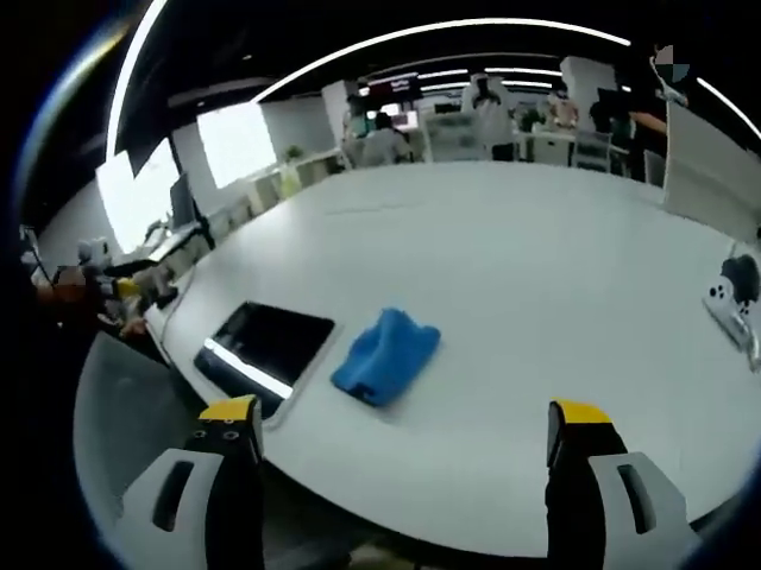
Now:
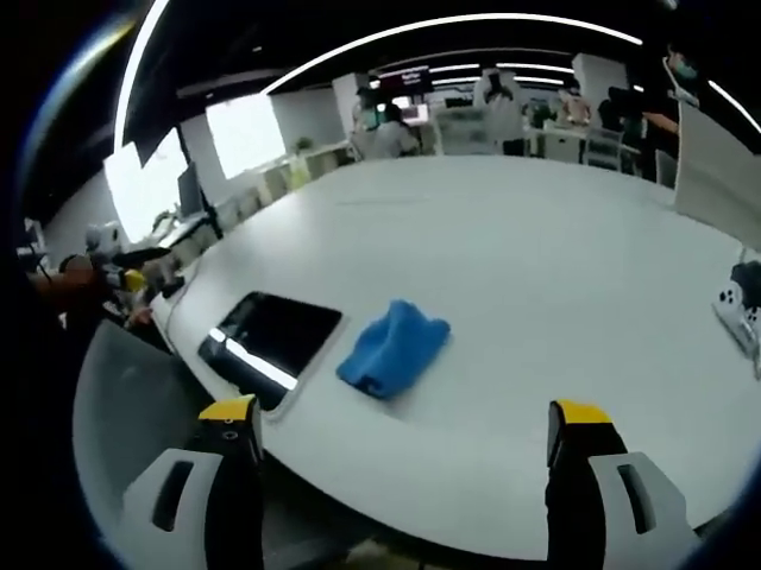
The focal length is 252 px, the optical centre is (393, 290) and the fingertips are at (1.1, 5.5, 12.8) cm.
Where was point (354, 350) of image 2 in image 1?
[348, 358]
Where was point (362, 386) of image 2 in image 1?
[356, 393]
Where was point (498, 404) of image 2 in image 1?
[493, 407]
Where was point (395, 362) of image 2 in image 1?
[388, 369]
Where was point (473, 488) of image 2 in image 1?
[472, 489]
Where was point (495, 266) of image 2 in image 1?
[485, 272]
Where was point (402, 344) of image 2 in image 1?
[394, 351]
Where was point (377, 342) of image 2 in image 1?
[369, 350]
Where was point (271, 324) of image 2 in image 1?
[265, 334]
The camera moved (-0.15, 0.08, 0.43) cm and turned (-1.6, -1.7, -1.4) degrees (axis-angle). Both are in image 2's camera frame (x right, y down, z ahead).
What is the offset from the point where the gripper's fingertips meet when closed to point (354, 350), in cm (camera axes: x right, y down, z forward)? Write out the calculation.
Same point in image 1: (348, 358)
Lens distortion: small
With the camera's turn undone = (348, 358) rotated by (1.6, 1.7, 1.4) degrees = (354, 349)
Shift in y = 349 − 350 = -1 px, too small to triangulate
Depth by eye ≈ 25.4 cm
Right of the camera ≈ -4.0 cm
Down from the camera ≈ 6.2 cm
From the fingertips = (right, down, depth) − fingertips = (-4.0, 6.2, 25.4) − (1.1, 5.5, 12.8) = (-5.1, 0.7, 12.6) cm
Between the fingers? no
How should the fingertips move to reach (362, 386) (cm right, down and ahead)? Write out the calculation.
Same point in image 1: (356, 393)
Lens distortion: small
With the camera's turn undone = (356, 393) rotated by (1.6, 1.7, 1.4) degrees = (362, 384)
Shift in y = 384 − 386 = -2 px, too small to triangulate
Depth by eye ≈ 21.9 cm
Right of the camera ≈ -2.9 cm
Down from the camera ≈ 8.8 cm
From the fingertips = (right, down, depth) − fingertips = (-2.9, 8.8, 21.9) − (1.1, 5.5, 12.8) = (-4.0, 3.3, 9.1) cm
Between the fingers? no
